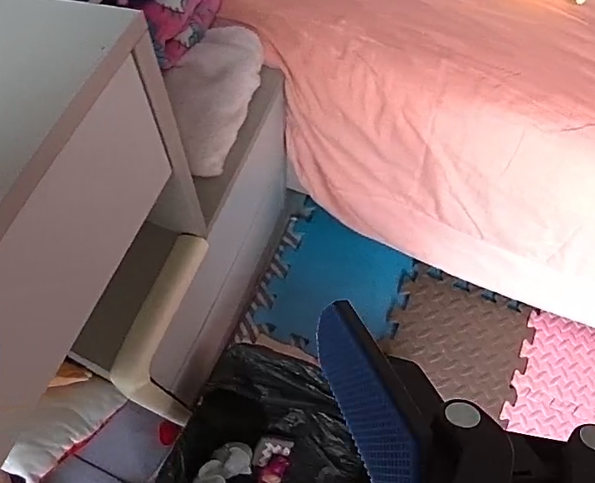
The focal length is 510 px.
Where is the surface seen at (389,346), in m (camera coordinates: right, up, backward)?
(0.182, -0.199, -0.955)

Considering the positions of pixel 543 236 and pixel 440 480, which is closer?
pixel 440 480

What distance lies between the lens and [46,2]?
30.7cm

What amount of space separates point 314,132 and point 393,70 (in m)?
0.162

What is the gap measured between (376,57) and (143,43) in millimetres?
429

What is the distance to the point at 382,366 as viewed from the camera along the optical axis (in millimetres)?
99

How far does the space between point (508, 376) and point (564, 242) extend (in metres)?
0.306

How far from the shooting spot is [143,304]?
0.542m

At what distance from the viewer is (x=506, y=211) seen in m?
0.753

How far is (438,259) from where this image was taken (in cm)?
92.1

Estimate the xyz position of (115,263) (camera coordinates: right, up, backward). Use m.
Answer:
(-0.148, -0.020, -0.400)

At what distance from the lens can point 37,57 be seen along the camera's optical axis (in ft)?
0.923

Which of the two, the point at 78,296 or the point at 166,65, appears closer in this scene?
the point at 78,296

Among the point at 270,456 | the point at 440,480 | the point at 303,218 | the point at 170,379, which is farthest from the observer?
the point at 303,218

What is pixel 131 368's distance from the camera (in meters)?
0.513

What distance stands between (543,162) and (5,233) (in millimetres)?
672

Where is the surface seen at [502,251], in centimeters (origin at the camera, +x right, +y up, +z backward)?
(35.8, -2.4, -83.2)

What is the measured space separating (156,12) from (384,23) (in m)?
0.326

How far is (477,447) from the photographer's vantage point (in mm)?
80

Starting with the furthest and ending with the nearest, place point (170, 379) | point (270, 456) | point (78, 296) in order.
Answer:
point (270, 456)
point (170, 379)
point (78, 296)

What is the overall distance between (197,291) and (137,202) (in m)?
0.257

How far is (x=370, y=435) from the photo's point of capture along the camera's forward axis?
0.312 feet

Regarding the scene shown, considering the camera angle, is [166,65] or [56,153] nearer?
[56,153]
